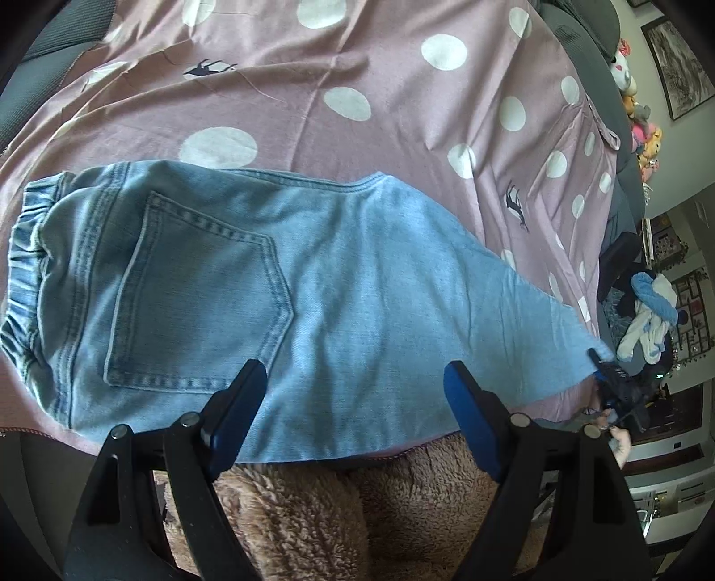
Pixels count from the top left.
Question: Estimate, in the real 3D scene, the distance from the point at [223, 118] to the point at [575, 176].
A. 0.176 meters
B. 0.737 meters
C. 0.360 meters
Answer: B

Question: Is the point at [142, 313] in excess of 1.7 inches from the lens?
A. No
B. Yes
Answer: B

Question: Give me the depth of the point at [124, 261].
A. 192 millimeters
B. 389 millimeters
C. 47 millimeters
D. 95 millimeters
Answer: D

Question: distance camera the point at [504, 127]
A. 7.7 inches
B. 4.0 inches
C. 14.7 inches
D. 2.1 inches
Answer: C

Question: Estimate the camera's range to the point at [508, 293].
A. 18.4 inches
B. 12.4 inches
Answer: B

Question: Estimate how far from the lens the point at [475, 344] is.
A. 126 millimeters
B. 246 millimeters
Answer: B

